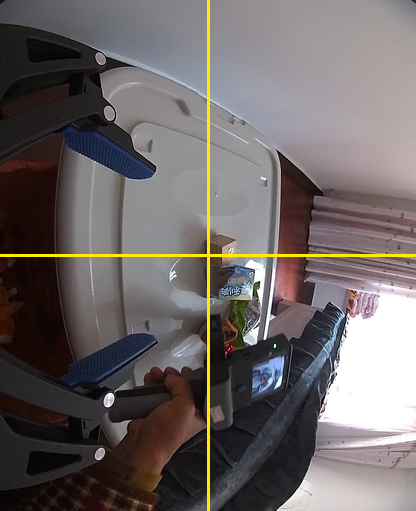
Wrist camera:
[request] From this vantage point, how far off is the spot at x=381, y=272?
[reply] About 141.8 cm from the camera.
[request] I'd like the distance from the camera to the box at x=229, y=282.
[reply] It's roughly 32.3 cm from the lens.
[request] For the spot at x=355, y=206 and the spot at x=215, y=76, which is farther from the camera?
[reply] Farther: the spot at x=355, y=206
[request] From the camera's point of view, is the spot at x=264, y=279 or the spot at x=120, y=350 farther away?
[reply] The spot at x=264, y=279, I'd say.
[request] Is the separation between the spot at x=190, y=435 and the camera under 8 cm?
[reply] no
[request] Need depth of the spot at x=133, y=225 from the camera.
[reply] Depth: 23.4 cm.
